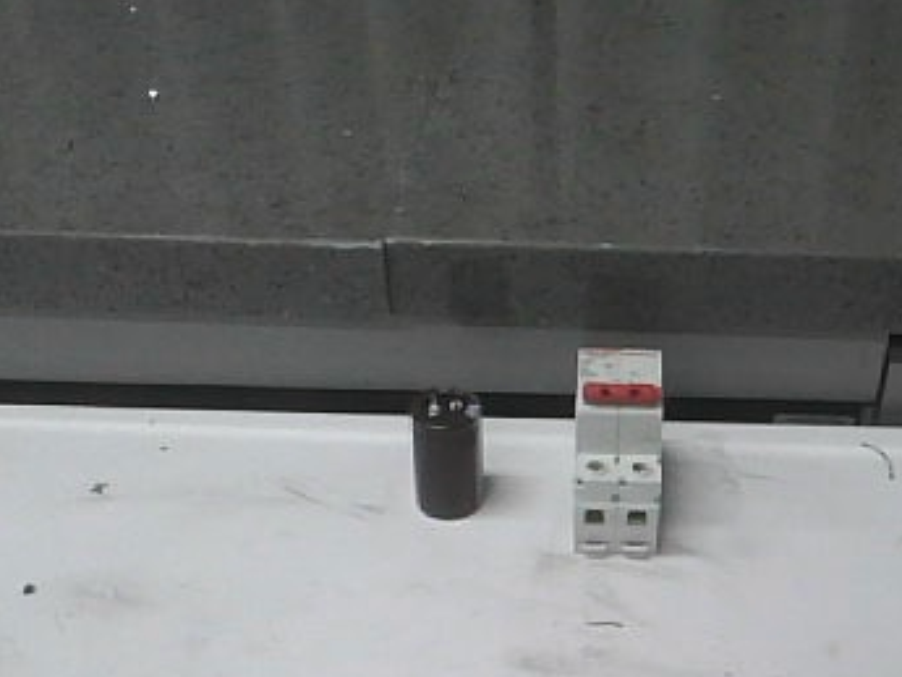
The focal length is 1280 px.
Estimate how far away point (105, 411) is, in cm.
62.0
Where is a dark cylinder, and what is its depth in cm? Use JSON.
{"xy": [448, 414], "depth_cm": 53.5}
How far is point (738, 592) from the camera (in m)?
0.526
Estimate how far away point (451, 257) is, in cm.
55.9
